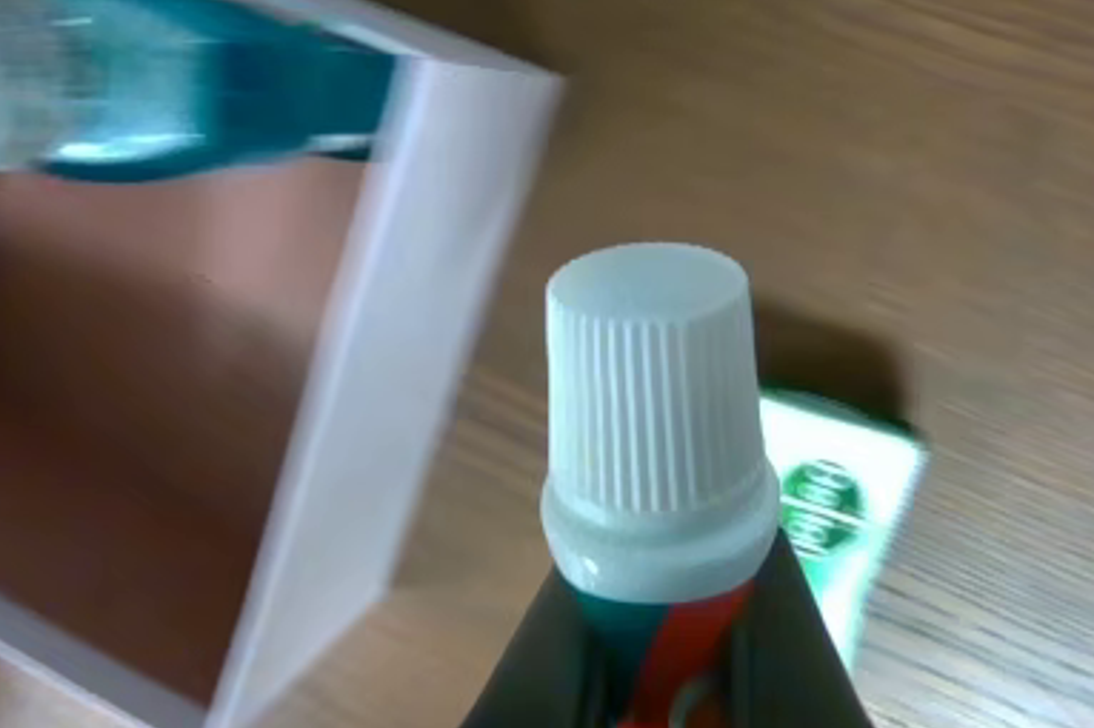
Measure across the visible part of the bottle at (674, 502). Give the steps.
Actual size ≈ 2.0 cm
Edge pixels: (544, 502), (778, 502)
Size in pixels = 778 − 544 = 234 px
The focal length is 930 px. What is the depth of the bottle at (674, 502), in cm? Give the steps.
Distance = focal length × actual size ÷ size in pixels = 930 × 2.0 ÷ 234 = 7.9 cm
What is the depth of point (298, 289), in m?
0.317
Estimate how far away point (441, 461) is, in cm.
31.3
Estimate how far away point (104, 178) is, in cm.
16.9
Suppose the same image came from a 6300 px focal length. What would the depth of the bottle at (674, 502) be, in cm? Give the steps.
Distance = focal length × actual size ÷ size in pixels = 6300 × 2.0 ÷ 234 = 53.8 cm
